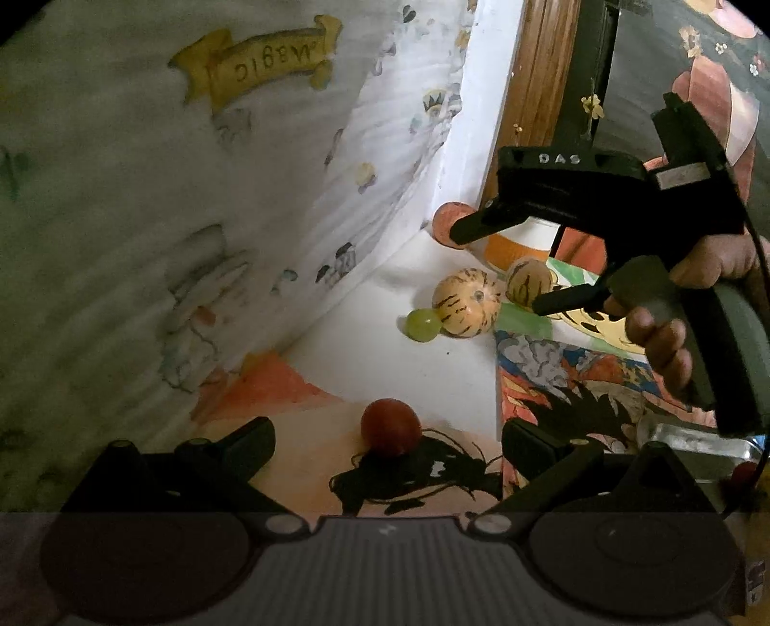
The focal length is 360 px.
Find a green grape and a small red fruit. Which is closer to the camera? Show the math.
Green grape: at (423, 324), depth ≈ 25.2 cm
Small red fruit: at (390, 426), depth ≈ 15.5 cm
Depths: 15.5 < 25.2
Answer: small red fruit
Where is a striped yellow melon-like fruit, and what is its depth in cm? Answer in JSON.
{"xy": [466, 304], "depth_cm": 24.7}
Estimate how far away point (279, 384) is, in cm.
17.8
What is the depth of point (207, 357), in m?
0.112
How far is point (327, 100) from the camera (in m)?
0.111
